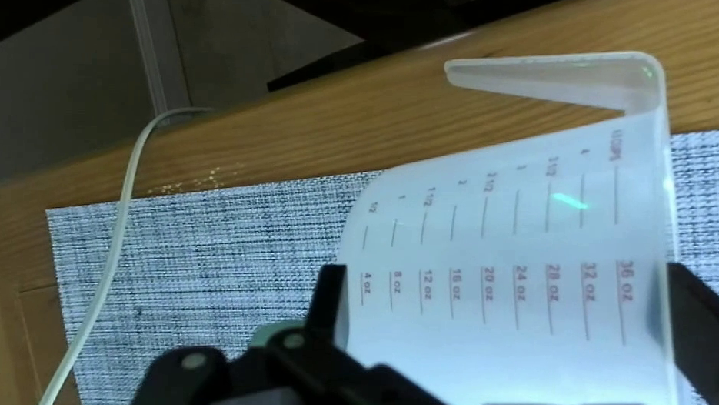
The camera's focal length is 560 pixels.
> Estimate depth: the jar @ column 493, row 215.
184 millimetres
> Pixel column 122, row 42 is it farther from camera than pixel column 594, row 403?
yes
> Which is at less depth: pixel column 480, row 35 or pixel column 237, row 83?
pixel column 480, row 35
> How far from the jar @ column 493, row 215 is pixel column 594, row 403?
64 millimetres
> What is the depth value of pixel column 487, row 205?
188 millimetres
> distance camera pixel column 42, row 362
440 millimetres
